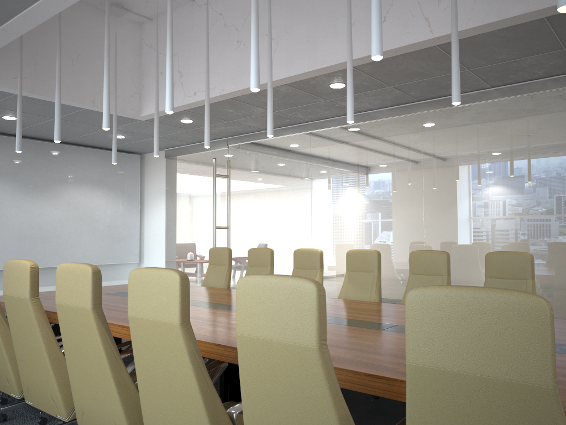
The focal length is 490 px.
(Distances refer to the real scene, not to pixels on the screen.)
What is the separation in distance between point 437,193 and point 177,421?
17.6ft

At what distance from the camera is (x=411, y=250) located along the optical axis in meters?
7.17

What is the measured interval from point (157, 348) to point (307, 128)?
6381 mm

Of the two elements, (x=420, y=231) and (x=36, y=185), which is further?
(x=36, y=185)

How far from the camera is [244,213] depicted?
9346 mm

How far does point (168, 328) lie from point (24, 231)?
8.16 metres

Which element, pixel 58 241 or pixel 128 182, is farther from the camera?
pixel 128 182

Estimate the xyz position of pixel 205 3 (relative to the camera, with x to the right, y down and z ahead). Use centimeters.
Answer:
(-109, -297, 696)

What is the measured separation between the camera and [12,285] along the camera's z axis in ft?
11.6

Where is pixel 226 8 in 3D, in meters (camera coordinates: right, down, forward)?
(-0.76, -2.78, 6.68)

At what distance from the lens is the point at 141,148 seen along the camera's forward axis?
10.8 m

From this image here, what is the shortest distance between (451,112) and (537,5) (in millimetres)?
2678

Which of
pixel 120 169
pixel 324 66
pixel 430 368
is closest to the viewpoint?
pixel 430 368

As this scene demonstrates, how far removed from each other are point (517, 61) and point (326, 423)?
5.03m

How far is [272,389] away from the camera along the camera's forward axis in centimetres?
203

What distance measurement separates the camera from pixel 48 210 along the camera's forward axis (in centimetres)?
967

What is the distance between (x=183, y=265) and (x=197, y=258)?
0.47 m

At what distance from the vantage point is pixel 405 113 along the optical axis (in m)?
7.27

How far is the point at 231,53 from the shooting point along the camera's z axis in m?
6.58

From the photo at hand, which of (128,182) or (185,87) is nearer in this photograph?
(185,87)

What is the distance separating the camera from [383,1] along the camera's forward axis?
16.9ft

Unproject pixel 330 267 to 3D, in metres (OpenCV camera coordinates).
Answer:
(0.79, 0.89, 8.05)

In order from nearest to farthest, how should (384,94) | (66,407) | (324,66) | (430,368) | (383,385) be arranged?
1. (430,368)
2. (383,385)
3. (66,407)
4. (324,66)
5. (384,94)
